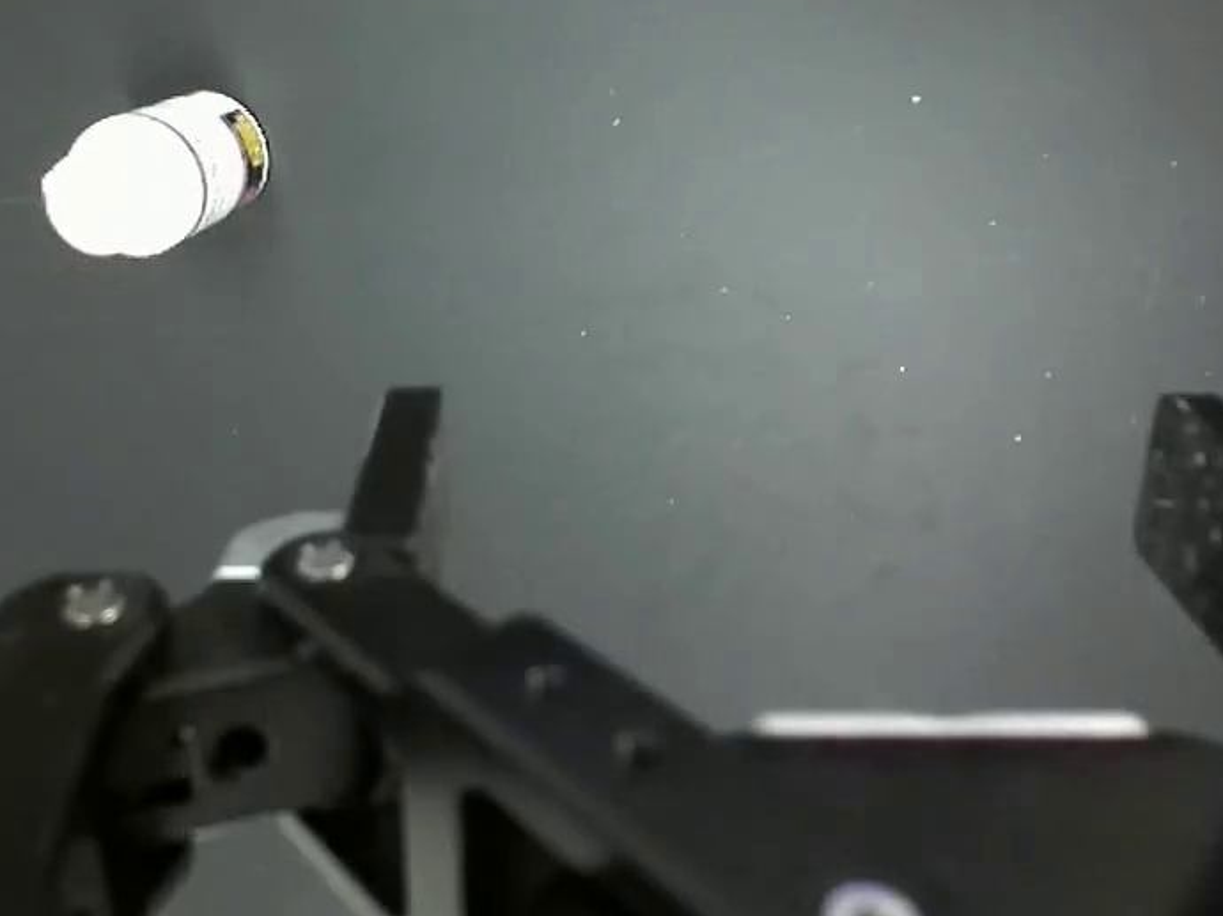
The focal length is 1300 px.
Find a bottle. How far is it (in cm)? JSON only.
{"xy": [160, 174], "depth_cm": 51.2}
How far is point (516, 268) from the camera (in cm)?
57.6
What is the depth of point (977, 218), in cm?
53.1
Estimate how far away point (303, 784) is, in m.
0.116
